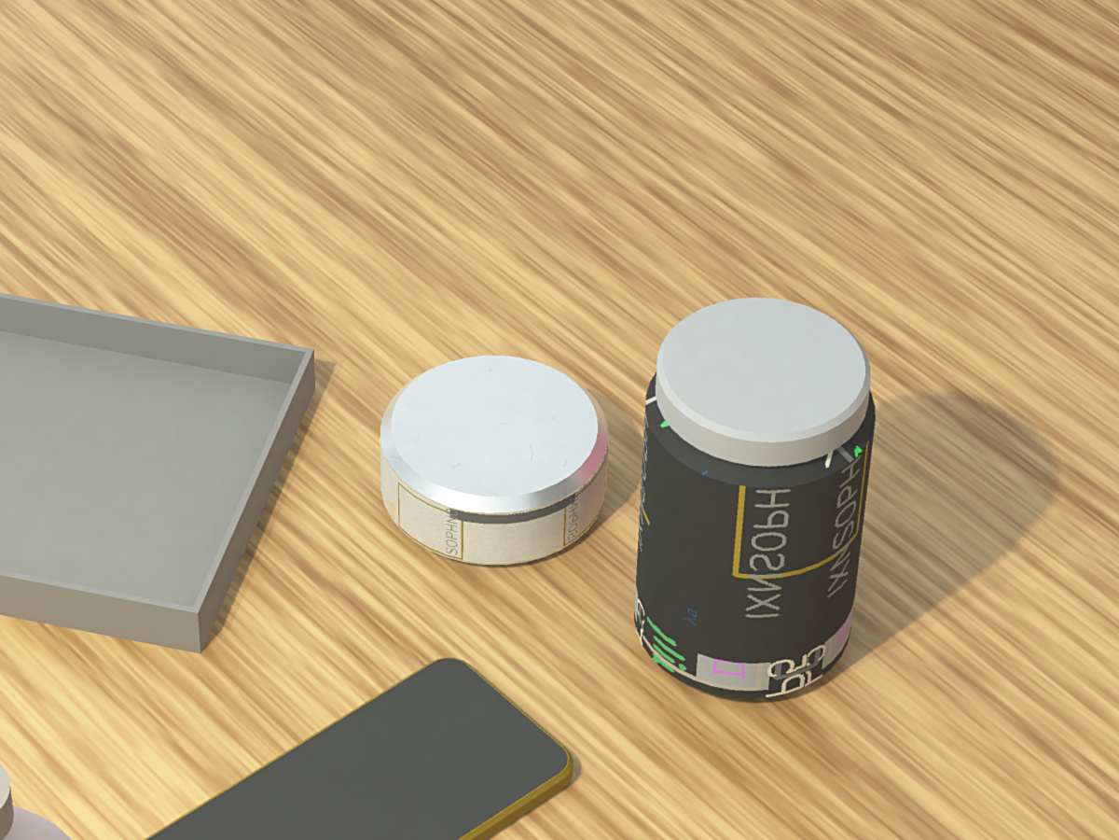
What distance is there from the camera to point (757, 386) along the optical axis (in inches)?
45.49

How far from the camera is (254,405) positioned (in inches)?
52.34

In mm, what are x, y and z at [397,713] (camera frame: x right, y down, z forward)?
(-57, 103, 1208)

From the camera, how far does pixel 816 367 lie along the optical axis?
116.3 centimetres

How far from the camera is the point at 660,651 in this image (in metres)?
1.224

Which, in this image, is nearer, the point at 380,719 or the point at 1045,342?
the point at 380,719

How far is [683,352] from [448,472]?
13.0cm

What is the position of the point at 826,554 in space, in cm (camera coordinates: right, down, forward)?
(9.2, 4.6, 118.2)

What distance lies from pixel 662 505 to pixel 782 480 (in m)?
0.050

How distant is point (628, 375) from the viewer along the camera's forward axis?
53.20 inches

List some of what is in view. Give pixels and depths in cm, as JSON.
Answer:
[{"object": "jar", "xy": [752, 497], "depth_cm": 115.2}]

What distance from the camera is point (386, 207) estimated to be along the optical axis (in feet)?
4.670

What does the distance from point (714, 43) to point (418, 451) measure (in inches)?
12.78

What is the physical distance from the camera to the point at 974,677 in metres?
1.238

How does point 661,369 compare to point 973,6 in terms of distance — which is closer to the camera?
point 661,369

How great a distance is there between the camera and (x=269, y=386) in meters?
1.337

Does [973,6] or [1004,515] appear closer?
[1004,515]

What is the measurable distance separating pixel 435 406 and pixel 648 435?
135 mm
